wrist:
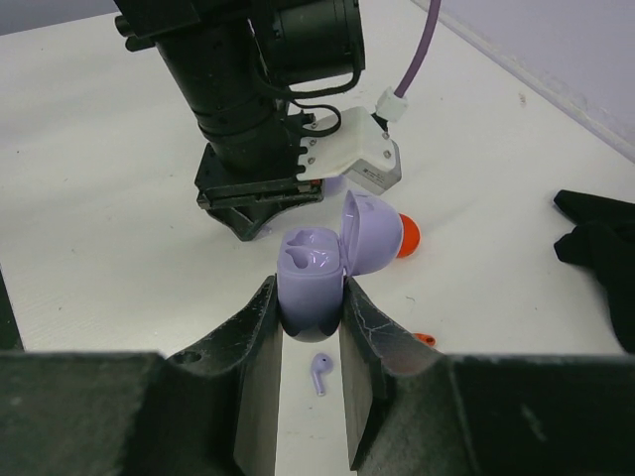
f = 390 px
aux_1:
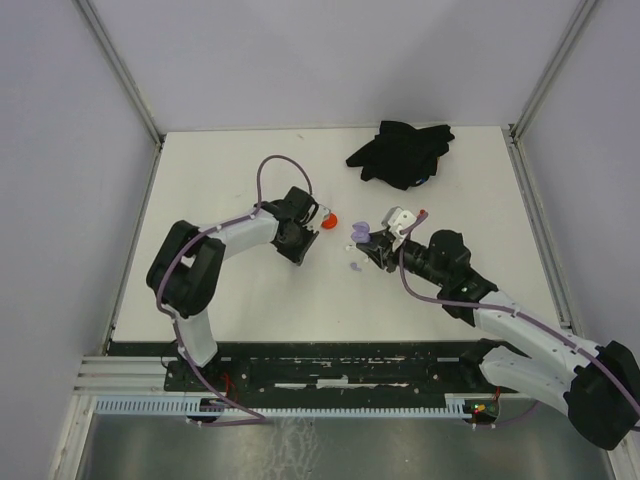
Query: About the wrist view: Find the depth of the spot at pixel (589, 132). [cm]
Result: The camera is 53.3 centimeters from the spot at pixel (589, 132).
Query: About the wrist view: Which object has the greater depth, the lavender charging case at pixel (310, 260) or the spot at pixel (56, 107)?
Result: It's the spot at pixel (56, 107).
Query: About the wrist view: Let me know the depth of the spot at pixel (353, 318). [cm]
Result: 10.0 centimeters from the camera.
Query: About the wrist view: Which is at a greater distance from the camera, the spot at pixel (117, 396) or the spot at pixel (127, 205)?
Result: I'd go with the spot at pixel (127, 205).
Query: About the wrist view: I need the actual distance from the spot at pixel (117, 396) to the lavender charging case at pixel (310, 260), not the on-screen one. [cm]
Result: Somewhere around 8.8 centimeters.
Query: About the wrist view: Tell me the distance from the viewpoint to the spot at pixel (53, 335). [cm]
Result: Around 32.0 centimeters.
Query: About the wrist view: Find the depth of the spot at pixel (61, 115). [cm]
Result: Maybe 45.5 centimeters.
